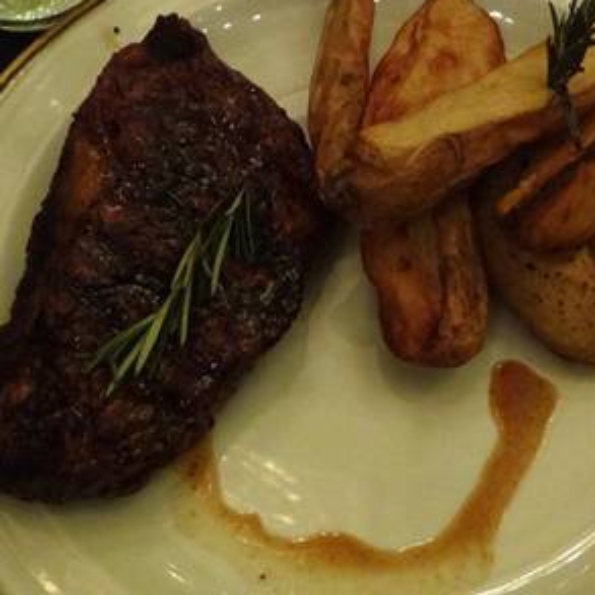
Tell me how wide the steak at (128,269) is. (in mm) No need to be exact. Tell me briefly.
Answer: Maybe 76 millimetres.
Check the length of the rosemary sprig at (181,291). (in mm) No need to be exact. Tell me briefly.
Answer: It measures roughly 68 millimetres.
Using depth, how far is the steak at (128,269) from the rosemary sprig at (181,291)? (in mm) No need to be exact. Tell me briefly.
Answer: Roughly 17 millimetres in a straight line.
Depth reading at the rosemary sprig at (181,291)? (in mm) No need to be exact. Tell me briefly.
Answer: I'd say 352 millimetres.
